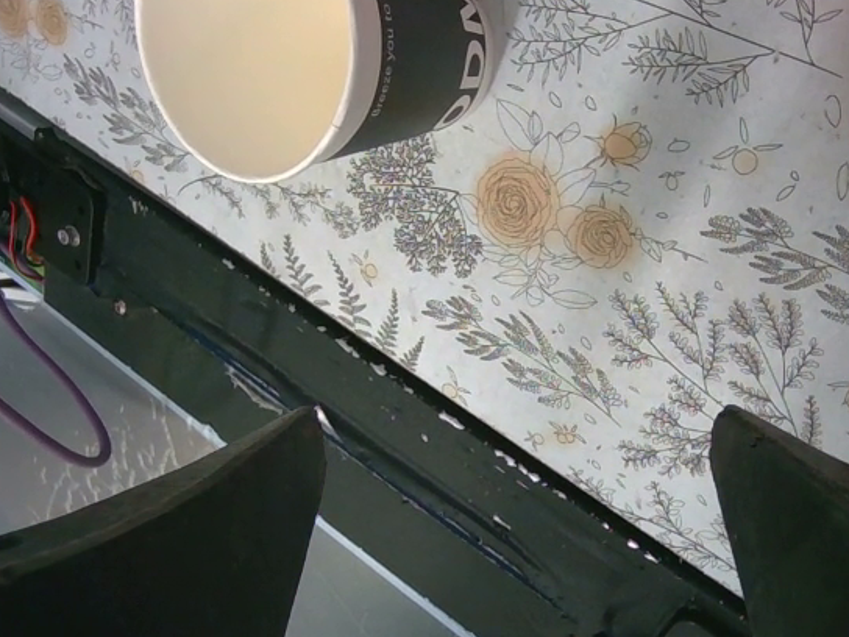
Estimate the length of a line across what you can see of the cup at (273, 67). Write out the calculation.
True size ≈ 12.5 cm
Opposite edges: (144, 67), (492, 67)
Size in the image = 492 - 144 = 348 px
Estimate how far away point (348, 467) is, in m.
0.392
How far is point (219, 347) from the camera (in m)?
0.413
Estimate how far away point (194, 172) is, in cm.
38.0
